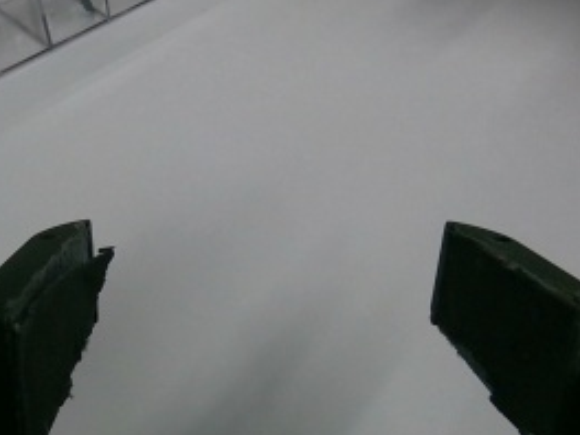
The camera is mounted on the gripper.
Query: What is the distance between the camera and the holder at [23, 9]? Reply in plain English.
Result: Seen from the camera, the holder at [23, 9] lies at a depth of 226 mm.
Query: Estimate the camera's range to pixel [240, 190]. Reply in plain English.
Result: The estimated depth of pixel [240, 190] from the camera is 222 mm.
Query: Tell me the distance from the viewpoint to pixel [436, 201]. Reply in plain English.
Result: From the viewpoint of this photo, pixel [436, 201] is 240 mm away.
